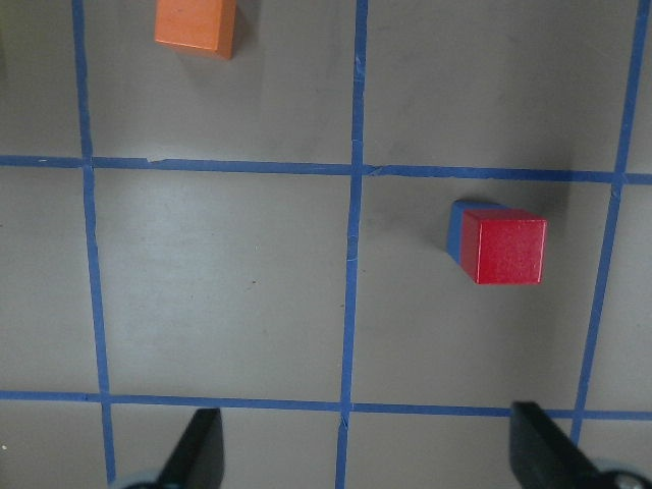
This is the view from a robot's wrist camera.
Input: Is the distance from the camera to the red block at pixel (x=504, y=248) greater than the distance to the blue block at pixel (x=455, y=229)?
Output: No.
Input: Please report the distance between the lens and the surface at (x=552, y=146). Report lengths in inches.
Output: The camera is 16.8 inches from the surface at (x=552, y=146).
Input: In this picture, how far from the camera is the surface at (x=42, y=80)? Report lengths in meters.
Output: I'd say 0.418 meters.
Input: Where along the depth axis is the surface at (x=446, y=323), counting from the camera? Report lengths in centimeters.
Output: Roughly 46.5 centimeters.
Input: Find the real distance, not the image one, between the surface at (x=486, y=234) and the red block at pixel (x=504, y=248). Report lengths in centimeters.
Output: I get 1.7 centimeters.
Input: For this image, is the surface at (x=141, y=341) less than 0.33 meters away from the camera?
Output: No.
